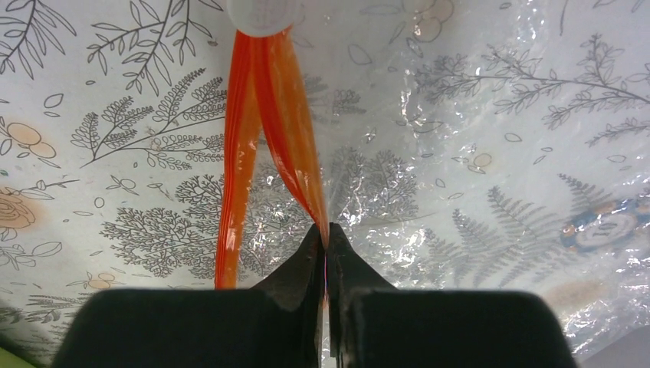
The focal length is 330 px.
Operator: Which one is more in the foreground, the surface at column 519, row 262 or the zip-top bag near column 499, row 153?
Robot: the zip-top bag near column 499, row 153
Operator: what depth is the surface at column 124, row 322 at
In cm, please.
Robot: 3.2 centimeters
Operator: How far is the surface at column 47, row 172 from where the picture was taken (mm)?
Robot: 132 millimeters
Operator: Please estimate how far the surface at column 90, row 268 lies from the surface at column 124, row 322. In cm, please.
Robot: 18.7 centimeters
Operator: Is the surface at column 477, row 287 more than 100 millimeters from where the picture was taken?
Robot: yes
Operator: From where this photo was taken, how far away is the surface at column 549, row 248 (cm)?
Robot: 18.6 centimeters
